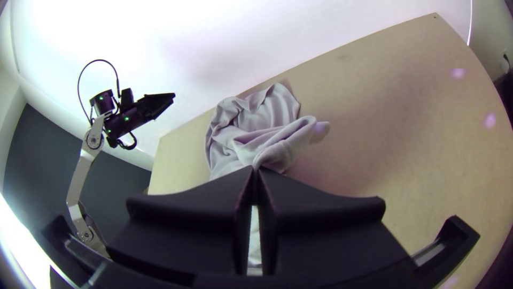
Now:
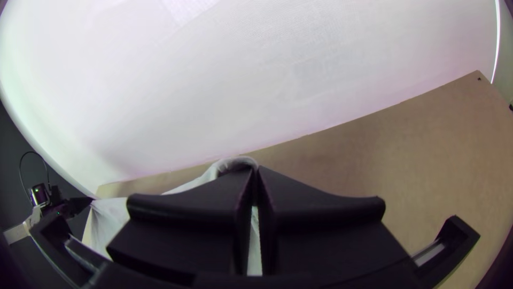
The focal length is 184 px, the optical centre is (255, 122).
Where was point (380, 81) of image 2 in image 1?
[372, 20]
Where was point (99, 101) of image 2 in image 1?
[199, 46]
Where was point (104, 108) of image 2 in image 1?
[202, 50]
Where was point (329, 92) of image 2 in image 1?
[345, 26]
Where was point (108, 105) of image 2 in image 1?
[207, 47]
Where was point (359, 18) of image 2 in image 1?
out of view
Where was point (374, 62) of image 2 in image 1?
[366, 10]
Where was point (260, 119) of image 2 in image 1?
[311, 43]
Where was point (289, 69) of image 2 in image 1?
[325, 15]
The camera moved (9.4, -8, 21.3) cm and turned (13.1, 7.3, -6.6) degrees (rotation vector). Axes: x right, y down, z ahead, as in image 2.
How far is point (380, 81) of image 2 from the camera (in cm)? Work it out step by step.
Match in image 1: (372, 20)
Lens distortion: too large to triangulate
Depth ≈ 19.8 cm
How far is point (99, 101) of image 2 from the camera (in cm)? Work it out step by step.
Match in image 1: (199, 46)
Lens distortion: too large to triangulate
Depth ≈ 24.1 cm
